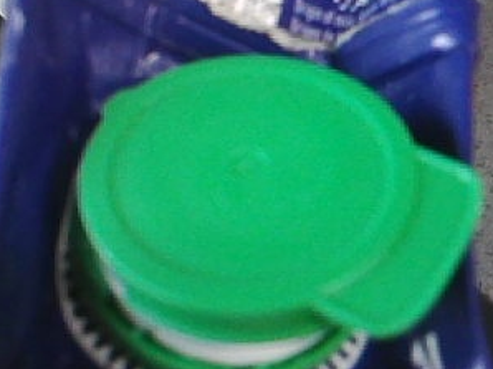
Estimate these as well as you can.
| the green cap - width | 3.5 cm |
